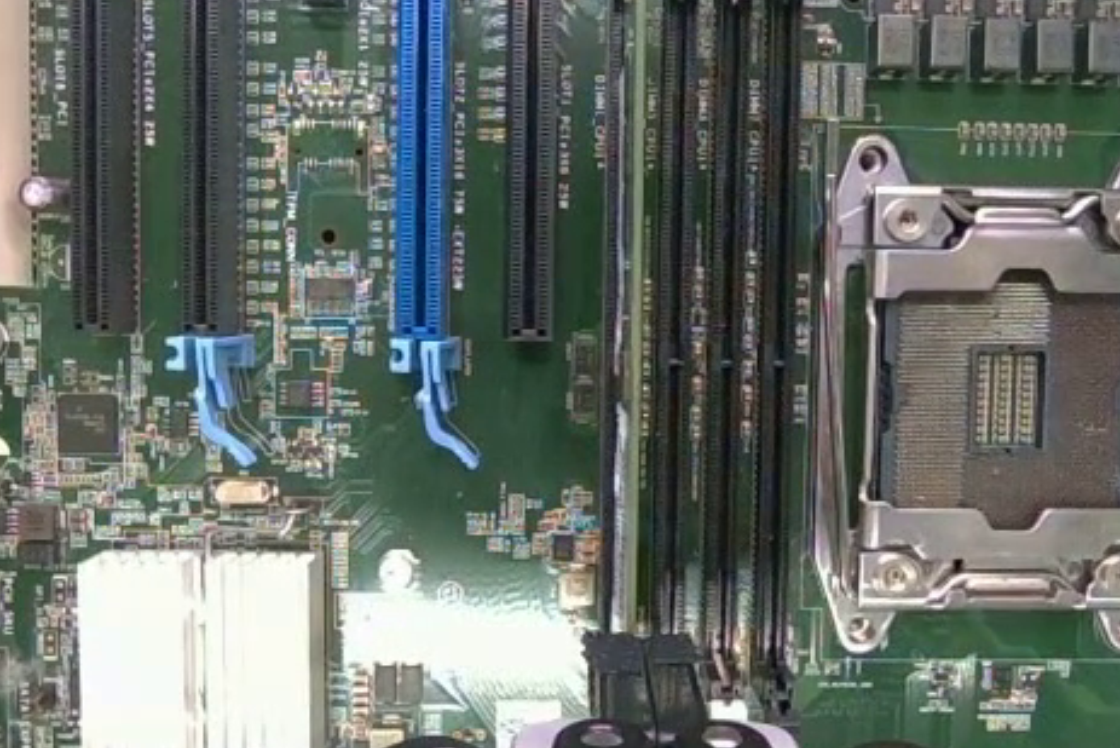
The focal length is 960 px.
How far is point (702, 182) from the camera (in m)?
0.189
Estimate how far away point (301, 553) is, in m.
0.190
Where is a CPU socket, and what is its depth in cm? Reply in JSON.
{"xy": [1017, 453], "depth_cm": 19.1}
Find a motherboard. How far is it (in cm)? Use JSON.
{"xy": [446, 233], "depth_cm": 18.7}
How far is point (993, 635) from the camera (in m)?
0.195
